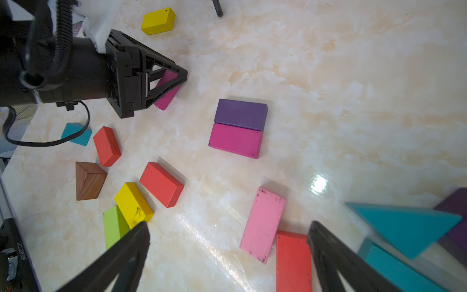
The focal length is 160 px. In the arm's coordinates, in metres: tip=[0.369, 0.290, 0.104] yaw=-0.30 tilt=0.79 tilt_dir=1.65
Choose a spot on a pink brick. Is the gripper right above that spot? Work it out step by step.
Pink brick: at (270, 203)
Going straight down, the gripper lands at: (255, 213)
Gap right in the image ~ 0.015 m
Gap up in the image ~ 0.010 m
Image right, in the arm's axes = (cos(yaw), sin(yaw)) = (cos(-0.30), sin(-0.30)) = (0.955, -0.296)
Image up, in the arm's axes = (-sin(yaw), cos(yaw)) = (0.296, 0.955)
Move = gap right * image right + gap up * image up = 0.015 * (0.955, -0.296) + 0.010 * (0.296, 0.955) = (0.017, 0.005) m
Goal = tip + move = (0.369, 0.290) + (0.017, 0.005) = (0.386, 0.295) m
Distance to move = sqrt(0.017**2 + 0.005**2) = 0.018 m
Lined up (within 0.02 m)? 0.018 < 0.02, so yes
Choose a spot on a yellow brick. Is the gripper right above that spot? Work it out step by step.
Yellow brick: at (137, 211)
Going straight down, the gripper lands at: (255, 213)
Gap right in the image ~ -0.162 m
Gap up in the image ~ -0.007 m
Image right, in the arm's axes = (cos(yaw), sin(yaw)) = (cos(-0.30), sin(-0.30)) = (0.955, -0.296)
Image up, in the arm's axes = (-sin(yaw), cos(yaw)) = (0.296, 0.955)
Move = gap right * image right + gap up * image up = -0.162 * (0.955, -0.296) + (-0.007) * (0.296, 0.955) = (-0.157, 0.041) m
Goal = tip + move = (0.369, 0.290) + (-0.157, 0.041) = (0.212, 0.331) m
Distance to move = sqrt((-0.157)**2 + 0.041**2) = 0.162 m
Lined up (within 0.02 m)? 0.162 >= 0.02, so no
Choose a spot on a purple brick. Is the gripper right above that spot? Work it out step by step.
Purple brick: at (239, 114)
Going straight down, the gripper lands at: (255, 213)
Gap right in the image ~ -0.016 m
Gap up in the image ~ 0.101 m
Image right, in the arm's axes = (cos(yaw), sin(yaw)) = (cos(-0.30), sin(-0.30)) = (0.955, -0.296)
Image up, in the arm's axes = (-sin(yaw), cos(yaw)) = (0.296, 0.955)
Move = gap right * image right + gap up * image up = -0.016 * (0.955, -0.296) + 0.101 * (0.296, 0.955) = (0.015, 0.101) m
Goal = tip + move = (0.369, 0.290) + (0.015, 0.101) = (0.384, 0.391) m
Distance to move = sqrt(0.015**2 + 0.101**2) = 0.102 m
Lined up (within 0.02 m)? 0.102 >= 0.02, so no
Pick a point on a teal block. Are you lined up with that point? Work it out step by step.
Teal block: at (411, 228)
Going straight down, the gripper lands at: (255, 213)
Gap right in the image ~ 0.111 m
Gap up in the image ~ 0.000 m
Image right, in the arm's axes = (cos(yaw), sin(yaw)) = (cos(-0.30), sin(-0.30)) = (0.955, -0.296)
Image up, in the arm's axes = (-sin(yaw), cos(yaw)) = (0.296, 0.955)
Move = gap right * image right + gap up * image up = 0.111 * (0.955, -0.296) + 0.000 * (0.296, 0.955) = (0.106, -0.033) m
Goal = tip + move = (0.369, 0.290) + (0.106, -0.033) = (0.475, 0.257) m
Distance to move = sqrt(0.106**2 + (-0.033)**2) = 0.111 m
Lined up (within 0.02 m)? 0.111 >= 0.02, so no
